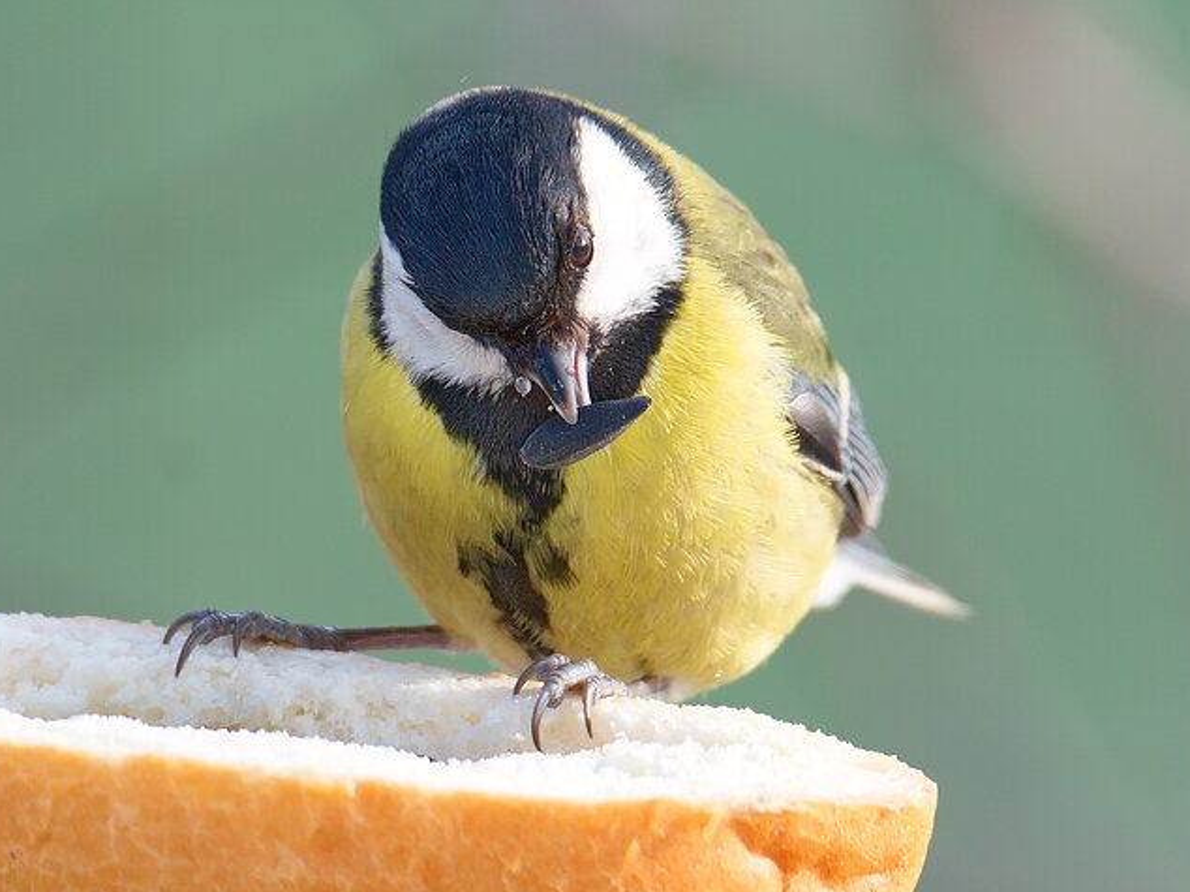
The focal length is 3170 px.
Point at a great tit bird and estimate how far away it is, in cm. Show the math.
Location: (595, 414)
Opposite edges: (428, 109), (734, 673)
Size in the image = sqrt((734 - 428)^2 + (673 - 109)^2) = 642 px
True size ≈ 7.6 cm
Distance from the camera = focal length * true size / size in the image = 3170 * 7.6 / 642 = 37.5 cm
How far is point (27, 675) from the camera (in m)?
0.30
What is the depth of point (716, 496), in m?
0.38
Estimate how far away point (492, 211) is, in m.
0.35
